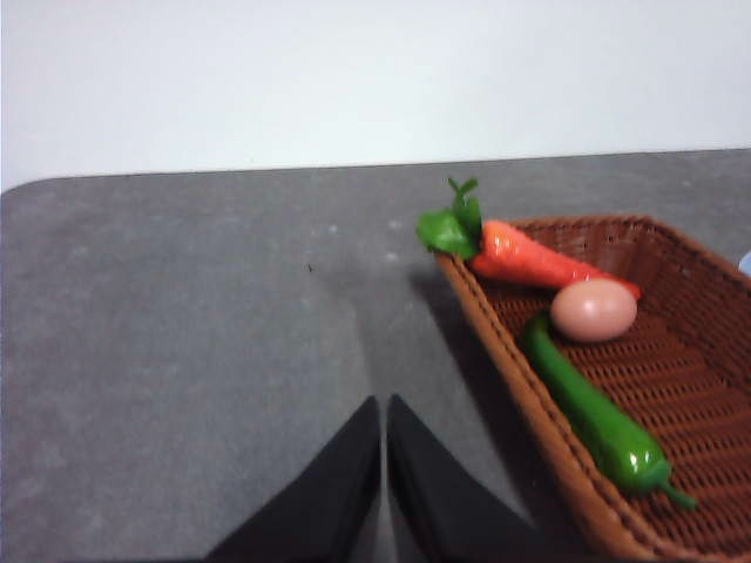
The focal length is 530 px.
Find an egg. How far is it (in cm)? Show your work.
Location: (593, 310)
Edge pixels: (550, 310), (636, 310)
Size in the image = 636 - 550 = 86 px
Actual size ≈ 5.6 cm
Depth = focal length * actual size / size in the image = 530 * 5.6 / 86 = 34.5 cm
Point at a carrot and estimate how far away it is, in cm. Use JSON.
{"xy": [496, 251], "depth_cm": 38.4}
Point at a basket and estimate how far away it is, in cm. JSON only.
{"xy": [676, 372], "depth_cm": 35.2}
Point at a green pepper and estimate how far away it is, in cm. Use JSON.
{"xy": [627, 454], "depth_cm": 25.2}
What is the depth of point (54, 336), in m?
0.40
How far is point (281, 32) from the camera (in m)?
0.67
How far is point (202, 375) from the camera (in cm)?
36.1
